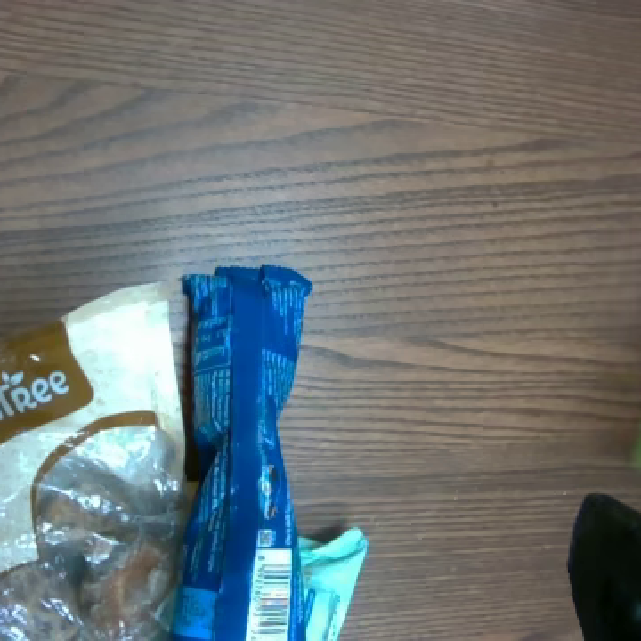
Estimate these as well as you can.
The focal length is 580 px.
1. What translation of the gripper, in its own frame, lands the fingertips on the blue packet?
Left 0.2 in; down 4.4 in; forward 2.9 in
